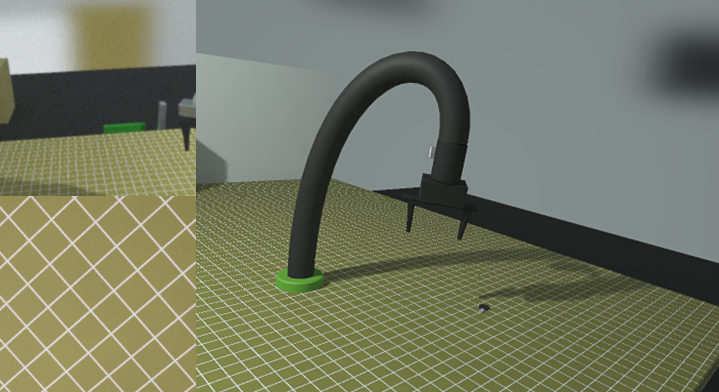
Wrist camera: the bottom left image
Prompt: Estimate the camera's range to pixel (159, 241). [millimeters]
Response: Approx. 267 millimeters

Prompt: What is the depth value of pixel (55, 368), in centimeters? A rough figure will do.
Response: Approx. 29 centimeters

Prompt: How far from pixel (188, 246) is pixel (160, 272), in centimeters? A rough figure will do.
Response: Approx. 3 centimeters

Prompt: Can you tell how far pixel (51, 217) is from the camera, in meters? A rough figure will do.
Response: Approx. 0.28 meters

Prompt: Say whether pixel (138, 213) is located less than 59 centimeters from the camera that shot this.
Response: Yes

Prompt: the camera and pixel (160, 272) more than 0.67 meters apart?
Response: No

